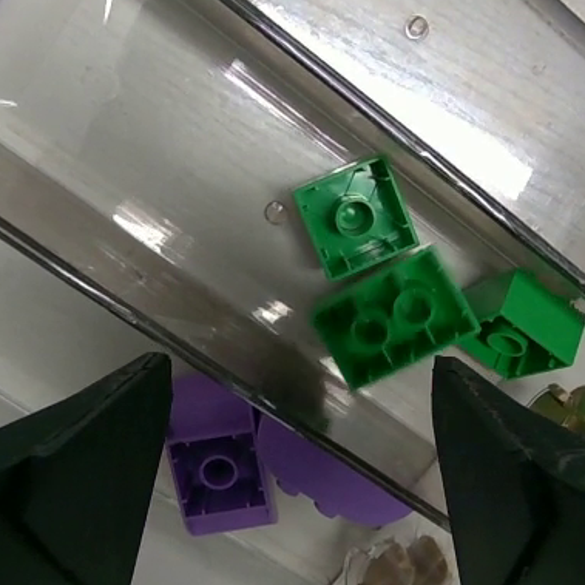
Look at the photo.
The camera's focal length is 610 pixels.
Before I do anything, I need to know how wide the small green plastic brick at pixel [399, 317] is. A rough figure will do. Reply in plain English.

Measured across, the small green plastic brick at pixel [399, 317] comes to 3 cm.

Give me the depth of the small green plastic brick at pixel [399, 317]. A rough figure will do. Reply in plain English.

Along the camera's viewing axis, the small green plastic brick at pixel [399, 317] is 19 cm out.

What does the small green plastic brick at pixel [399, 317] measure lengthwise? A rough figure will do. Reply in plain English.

The real-world length of the small green plastic brick at pixel [399, 317] comes to approximately 4 cm.

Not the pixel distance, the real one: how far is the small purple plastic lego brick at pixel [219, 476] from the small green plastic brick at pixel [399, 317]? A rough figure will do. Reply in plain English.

The real-world distance between the small purple plastic lego brick at pixel [219, 476] and the small green plastic brick at pixel [399, 317] is approximately 9 cm.

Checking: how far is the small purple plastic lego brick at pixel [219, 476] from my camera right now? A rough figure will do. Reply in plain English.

The camera is separated from the small purple plastic lego brick at pixel [219, 476] by 21 cm.

